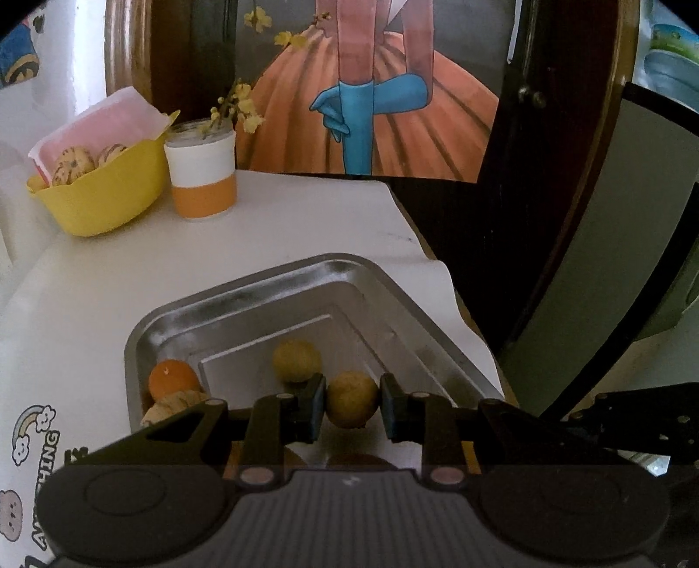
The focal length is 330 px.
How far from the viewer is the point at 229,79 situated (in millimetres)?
500

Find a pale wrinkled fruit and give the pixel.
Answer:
(175, 405)

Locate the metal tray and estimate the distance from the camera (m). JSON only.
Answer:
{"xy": [262, 280], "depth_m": 0.242}

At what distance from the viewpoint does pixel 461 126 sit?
650mm

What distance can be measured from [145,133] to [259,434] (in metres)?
0.375

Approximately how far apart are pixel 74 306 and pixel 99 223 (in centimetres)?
11.1

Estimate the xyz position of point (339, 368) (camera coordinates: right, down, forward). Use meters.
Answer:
(-0.008, 0.042, 0.205)

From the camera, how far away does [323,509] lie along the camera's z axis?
4.8cm

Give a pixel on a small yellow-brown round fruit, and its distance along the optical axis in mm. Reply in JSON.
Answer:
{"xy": [352, 398], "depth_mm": 135}

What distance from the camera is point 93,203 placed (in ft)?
0.812

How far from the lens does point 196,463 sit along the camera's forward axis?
60mm

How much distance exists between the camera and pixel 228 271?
27.3 centimetres

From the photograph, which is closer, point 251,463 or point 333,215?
point 251,463

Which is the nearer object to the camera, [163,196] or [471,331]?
[471,331]

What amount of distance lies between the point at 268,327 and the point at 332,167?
0.562 meters

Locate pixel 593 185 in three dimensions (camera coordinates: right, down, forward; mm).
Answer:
(516, -251, 516)

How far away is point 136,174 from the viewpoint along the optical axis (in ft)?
0.886

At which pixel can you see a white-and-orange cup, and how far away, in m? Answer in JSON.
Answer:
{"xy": [203, 175], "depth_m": 0.300}

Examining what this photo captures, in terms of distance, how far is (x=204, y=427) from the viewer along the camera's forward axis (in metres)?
0.082

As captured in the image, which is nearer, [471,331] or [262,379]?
[262,379]

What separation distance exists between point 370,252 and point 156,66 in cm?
43.1

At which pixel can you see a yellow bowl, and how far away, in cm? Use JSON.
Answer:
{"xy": [101, 197], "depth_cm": 24.9}
